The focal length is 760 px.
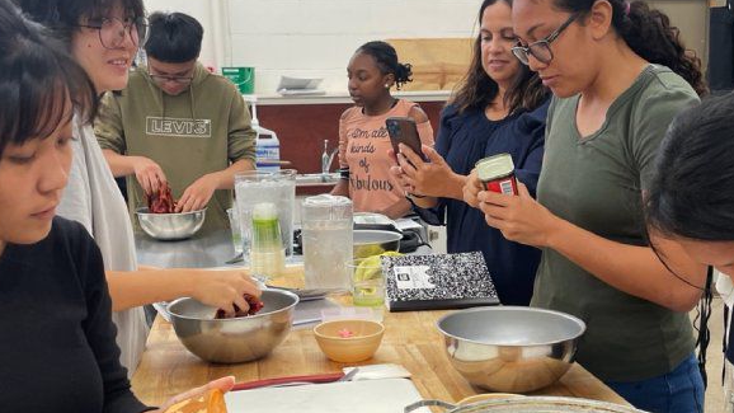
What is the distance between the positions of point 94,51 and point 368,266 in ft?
3.00

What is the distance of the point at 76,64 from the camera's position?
1149mm

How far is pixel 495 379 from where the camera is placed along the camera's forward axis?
136 centimetres

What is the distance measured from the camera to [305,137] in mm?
6085

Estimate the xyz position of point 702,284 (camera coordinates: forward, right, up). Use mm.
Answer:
(1529, 685, -158)

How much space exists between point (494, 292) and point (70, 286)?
1.07 metres

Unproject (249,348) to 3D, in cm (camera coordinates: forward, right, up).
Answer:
(160, -25, -30)

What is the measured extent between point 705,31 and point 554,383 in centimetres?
533

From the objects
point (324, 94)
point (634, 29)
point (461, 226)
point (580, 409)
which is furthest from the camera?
point (324, 94)

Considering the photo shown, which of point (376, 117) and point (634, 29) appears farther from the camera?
point (376, 117)

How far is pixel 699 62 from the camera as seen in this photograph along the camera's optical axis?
201 cm

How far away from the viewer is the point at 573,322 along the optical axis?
1512 mm

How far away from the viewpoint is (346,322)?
170 centimetres

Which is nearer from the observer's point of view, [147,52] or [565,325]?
[565,325]

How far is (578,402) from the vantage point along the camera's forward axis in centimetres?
100

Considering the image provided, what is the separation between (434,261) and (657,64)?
0.75 m

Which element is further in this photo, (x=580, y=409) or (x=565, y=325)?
(x=565, y=325)

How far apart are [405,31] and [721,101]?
5124mm

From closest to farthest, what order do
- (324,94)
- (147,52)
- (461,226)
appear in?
(461,226)
(147,52)
(324,94)

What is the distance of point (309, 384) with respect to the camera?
1.47m

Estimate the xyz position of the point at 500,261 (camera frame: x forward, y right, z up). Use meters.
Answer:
(2.28, 0.40, -0.17)

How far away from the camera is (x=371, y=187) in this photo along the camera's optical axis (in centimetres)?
390

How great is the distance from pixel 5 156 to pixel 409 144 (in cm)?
145
